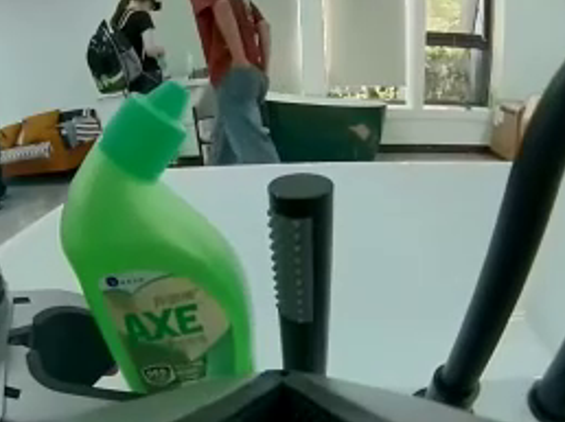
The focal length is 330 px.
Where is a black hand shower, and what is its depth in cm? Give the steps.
Position in the image: (298, 274)
Endpoints: (274, 273), (331, 273)
Size in pixels = 331 - 274 = 57 px
Real size ~ 2.5 cm
Distance from the camera = focal length * real size / size in pixels = 330 * 2.5 / 57 = 14.5 cm
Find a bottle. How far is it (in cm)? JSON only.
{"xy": [154, 265], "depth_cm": 13.7}
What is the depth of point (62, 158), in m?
2.727
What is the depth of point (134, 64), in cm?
215.6
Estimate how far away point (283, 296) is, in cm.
15.0
